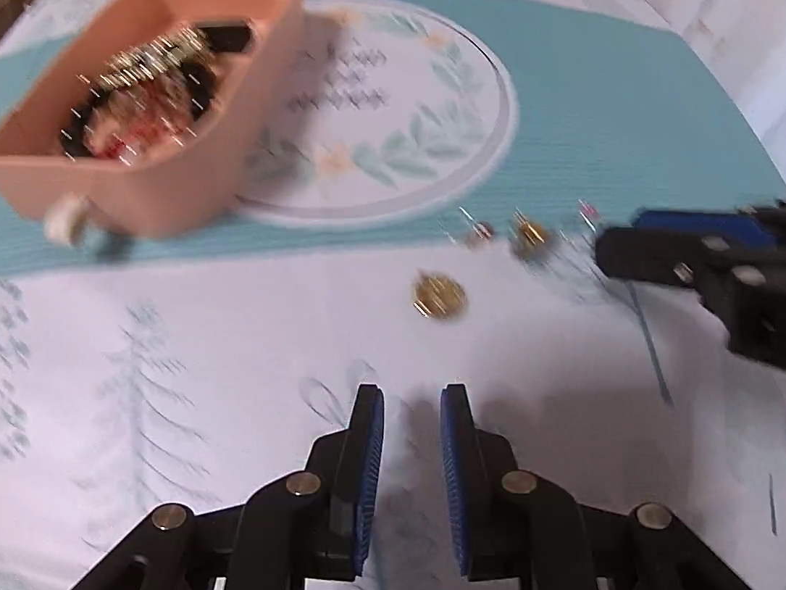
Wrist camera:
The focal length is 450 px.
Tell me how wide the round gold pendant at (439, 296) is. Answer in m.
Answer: approx. 0.020 m
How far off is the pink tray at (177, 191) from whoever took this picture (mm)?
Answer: approx. 151 mm
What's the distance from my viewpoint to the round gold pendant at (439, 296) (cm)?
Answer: approx. 17.5 cm
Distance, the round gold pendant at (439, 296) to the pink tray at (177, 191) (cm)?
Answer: approx. 11.0 cm
